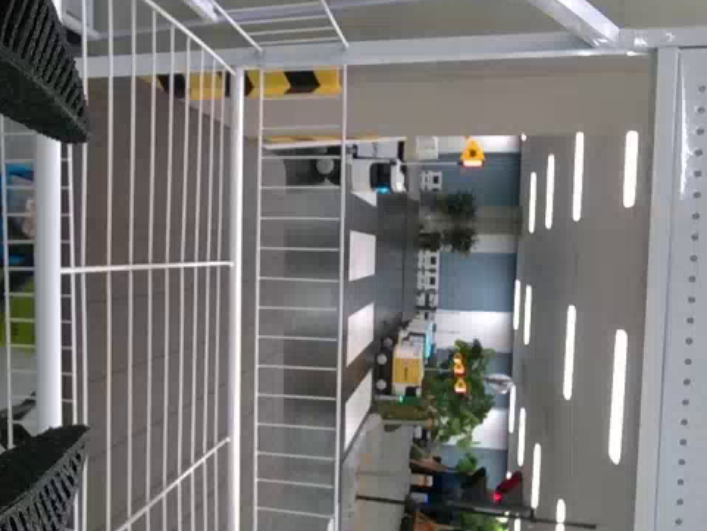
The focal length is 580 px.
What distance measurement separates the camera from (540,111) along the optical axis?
1.826m

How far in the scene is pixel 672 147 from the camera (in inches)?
18.08

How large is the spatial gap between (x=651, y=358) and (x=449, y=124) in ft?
5.439

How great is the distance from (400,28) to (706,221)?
3.937ft

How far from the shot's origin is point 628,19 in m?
1.398

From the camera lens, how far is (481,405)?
8432 millimetres

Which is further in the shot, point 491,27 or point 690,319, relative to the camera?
point 491,27

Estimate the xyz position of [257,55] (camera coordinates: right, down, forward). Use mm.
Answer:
(-84, -184, 504)

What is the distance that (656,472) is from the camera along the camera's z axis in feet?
1.528

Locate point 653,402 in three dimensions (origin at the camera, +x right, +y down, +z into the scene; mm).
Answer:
(236, 108, 464)

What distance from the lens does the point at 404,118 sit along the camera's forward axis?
1.958 meters

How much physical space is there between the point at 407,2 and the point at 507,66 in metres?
0.303

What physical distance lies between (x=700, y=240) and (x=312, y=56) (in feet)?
1.127

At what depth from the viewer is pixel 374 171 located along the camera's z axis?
444.9cm

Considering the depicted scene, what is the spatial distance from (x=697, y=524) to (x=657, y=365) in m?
0.130

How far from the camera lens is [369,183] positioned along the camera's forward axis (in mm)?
4496

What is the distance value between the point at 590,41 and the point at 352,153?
4.072m

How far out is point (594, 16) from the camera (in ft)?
1.395

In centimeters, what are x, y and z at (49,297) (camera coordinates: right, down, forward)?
(-14.9, 1.6, 27.2)

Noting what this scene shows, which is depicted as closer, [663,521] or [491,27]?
[663,521]
